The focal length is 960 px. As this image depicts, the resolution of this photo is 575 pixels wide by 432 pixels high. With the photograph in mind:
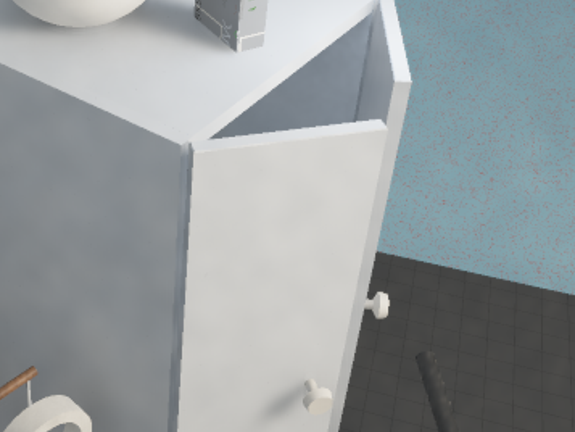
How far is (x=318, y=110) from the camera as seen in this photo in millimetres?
1034

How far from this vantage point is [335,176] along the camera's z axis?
76.8 centimetres

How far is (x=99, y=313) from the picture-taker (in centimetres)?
87.8

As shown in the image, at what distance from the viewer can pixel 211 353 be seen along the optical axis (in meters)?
0.851

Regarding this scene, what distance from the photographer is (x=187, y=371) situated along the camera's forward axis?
855 millimetres

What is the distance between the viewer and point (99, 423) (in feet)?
3.208

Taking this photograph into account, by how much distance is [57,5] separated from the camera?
0.775 m

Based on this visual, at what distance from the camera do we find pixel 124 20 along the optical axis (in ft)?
2.790

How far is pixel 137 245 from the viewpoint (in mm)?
797
